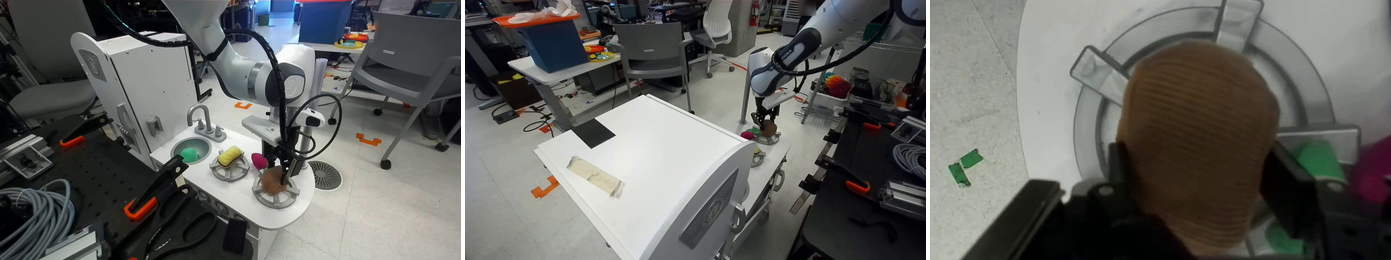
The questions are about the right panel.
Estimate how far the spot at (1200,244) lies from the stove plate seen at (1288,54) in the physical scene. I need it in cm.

10.3cm

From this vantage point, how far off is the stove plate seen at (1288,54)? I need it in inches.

7.9in

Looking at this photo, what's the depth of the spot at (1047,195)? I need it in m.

0.114m

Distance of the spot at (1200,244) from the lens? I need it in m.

0.149m

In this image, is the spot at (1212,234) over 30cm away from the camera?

No

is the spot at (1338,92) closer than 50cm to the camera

Yes

